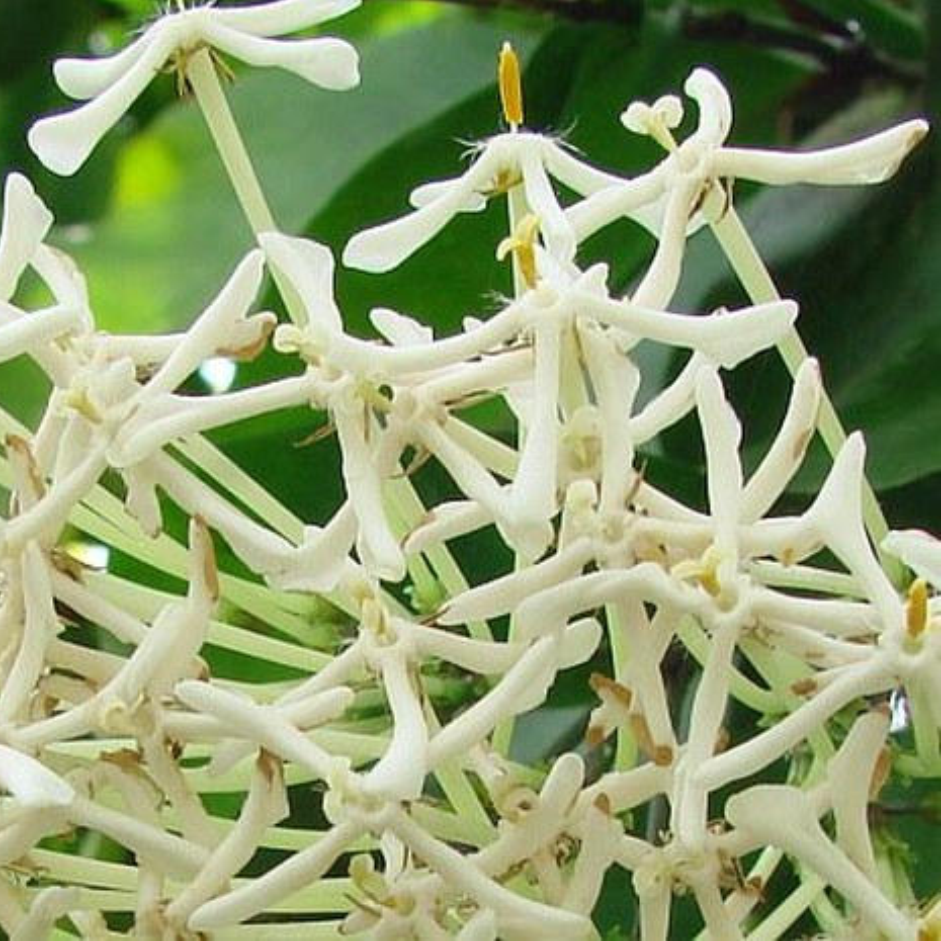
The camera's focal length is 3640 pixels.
1. What is the distance between the camera and the pale green stem seen at (796, 357), in meters? A rough figure will do. Reply in plain English.
0.10 m, roughly.
2. Pick the nearer of the spot at (387, 792) and the spot at (616, 88). Reply in plain English.
The nearer one is the spot at (387, 792).
3. Distance of the spot at (3, 723) from the lens, in meters? A rough figure will do. Reply in plain English.
Roughly 0.09 m.
4. The spot at (761, 628) — depth, in meters? A rough figure will do. Reply in plain English.
Estimated at 0.09 m.
